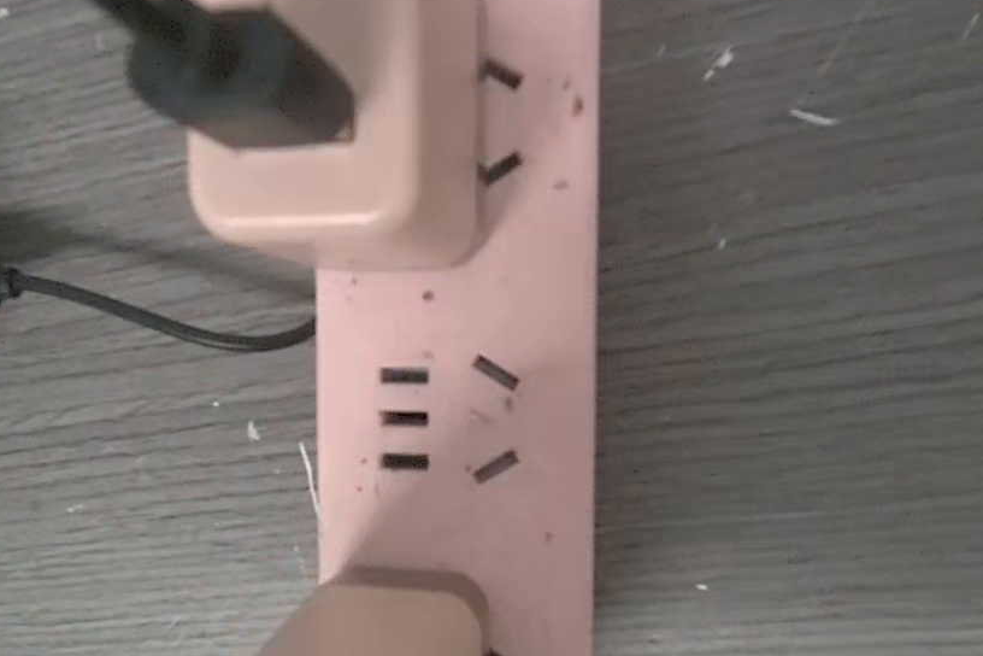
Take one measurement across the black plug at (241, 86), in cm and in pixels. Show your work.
Real span ≈ 1.3 cm
Edge pixels: (216, 140), (275, 15)
Span in pixels = √((275 − 216)² + (140 − 15)²) = 138 px
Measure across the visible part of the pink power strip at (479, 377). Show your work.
Real span ≈ 4.1 cm
Edge pixels: (317, 377), (594, 377)
Span in pixels = 594 − 317 = 277 px
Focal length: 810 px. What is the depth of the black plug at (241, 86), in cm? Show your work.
Depth = focal length × real span / span in pixels = 810 × 1.3 / 138 = 7.6 cm
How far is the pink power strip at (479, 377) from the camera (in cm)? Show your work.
Depth = focal length × real span / span in pixels = 810 × 4.1 / 277 = 12.0 cm
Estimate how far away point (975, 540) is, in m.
0.14
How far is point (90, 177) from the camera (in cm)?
17.0
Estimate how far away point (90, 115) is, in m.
0.17
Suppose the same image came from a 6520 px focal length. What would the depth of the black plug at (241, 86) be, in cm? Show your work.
Depth = focal length × real span / span in pixels = 6520 × 1.3 / 138 = 61.4 cm
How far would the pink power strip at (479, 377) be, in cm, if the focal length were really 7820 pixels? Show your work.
Depth = focal length × real span / span in pixels = 7820 × 4.1 / 277 = 115.7 cm
